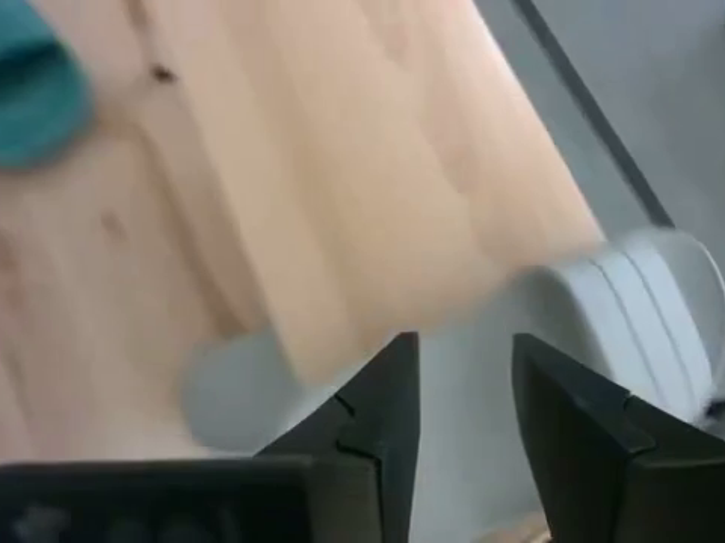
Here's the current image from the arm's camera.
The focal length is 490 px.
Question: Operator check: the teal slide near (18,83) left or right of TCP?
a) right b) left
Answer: b

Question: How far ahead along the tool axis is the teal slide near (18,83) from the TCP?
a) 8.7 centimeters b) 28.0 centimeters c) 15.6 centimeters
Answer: b

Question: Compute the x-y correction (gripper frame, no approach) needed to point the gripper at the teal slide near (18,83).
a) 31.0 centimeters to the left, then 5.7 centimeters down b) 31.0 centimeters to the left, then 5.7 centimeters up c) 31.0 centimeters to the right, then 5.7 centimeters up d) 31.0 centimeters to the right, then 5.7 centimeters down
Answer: b

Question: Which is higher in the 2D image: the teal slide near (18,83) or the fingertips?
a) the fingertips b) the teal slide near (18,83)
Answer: b

